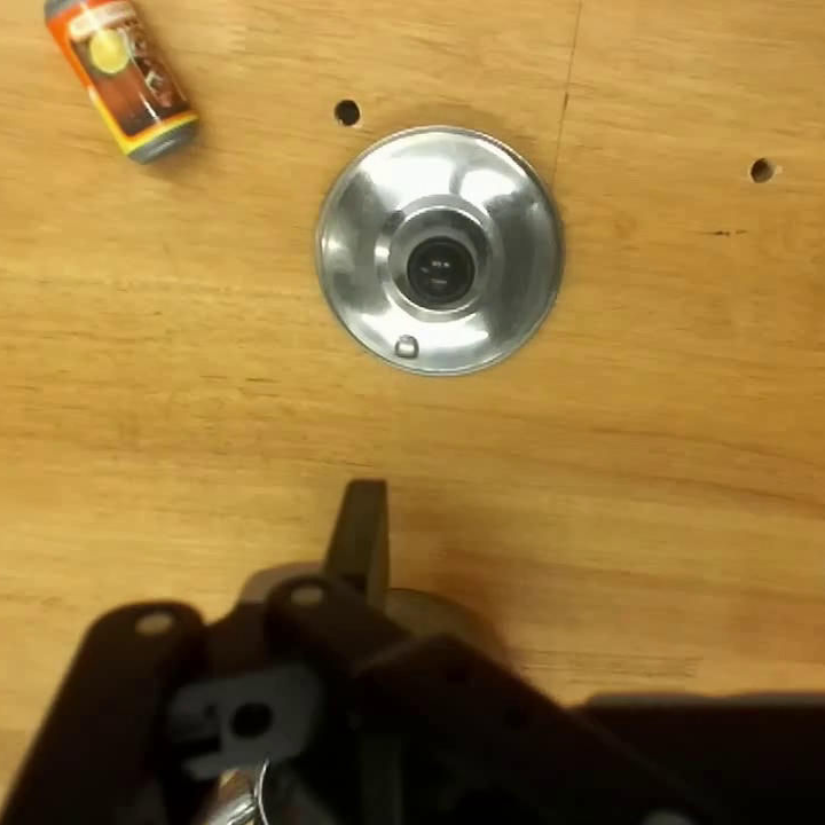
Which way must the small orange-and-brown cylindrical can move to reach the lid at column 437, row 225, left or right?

right

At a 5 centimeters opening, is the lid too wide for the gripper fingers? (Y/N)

Y

